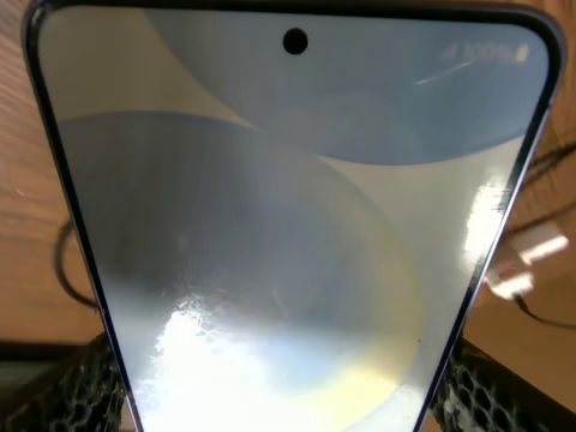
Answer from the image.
The image puts the spot at <94, 366> at a depth of 7.7 centimeters.
The z-distance from the camera to the spot at <181, 263> is 7.2 centimeters.
The spot at <99, 271> sits 7.4 centimeters from the camera.
The Euclidean distance from the spot at <99, 271> to the spot at <415, 228> measures 5.9 centimeters.
Of the two, the spot at <271, 387> and the spot at <400, 225>, the farther is the spot at <271, 387>.
In camera coordinates, the spot at <333, 274> has a depth of 7.1 centimeters.
Seen from the camera, the spot at <415, 228> lies at a depth of 6.5 centimeters.
